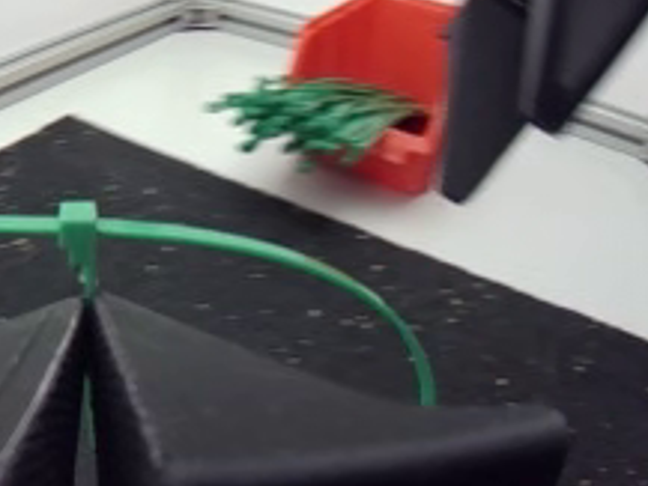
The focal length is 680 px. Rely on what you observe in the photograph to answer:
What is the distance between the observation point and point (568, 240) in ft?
1.930

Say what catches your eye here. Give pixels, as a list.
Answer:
- thin green plastic cable tie (237, 243)

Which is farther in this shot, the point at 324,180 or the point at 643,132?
the point at 643,132

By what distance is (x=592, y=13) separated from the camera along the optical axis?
0.172 metres

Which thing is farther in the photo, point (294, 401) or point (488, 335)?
point (488, 335)

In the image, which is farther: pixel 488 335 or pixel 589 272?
pixel 589 272

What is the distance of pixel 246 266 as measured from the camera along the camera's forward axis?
0.471 m

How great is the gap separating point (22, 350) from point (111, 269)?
385mm

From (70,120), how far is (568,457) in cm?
51.0

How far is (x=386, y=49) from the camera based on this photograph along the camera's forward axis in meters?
0.718

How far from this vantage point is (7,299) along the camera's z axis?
15.47 inches

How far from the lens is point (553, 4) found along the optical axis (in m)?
0.169

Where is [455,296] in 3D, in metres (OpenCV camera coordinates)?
(0.096, 0.040, 0.481)

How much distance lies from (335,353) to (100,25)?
22.10 inches

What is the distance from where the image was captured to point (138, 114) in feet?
2.156

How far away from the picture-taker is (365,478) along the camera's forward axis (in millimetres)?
43

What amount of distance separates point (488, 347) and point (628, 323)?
0.145m

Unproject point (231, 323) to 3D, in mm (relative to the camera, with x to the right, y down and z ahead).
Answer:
(-56, 50, 420)
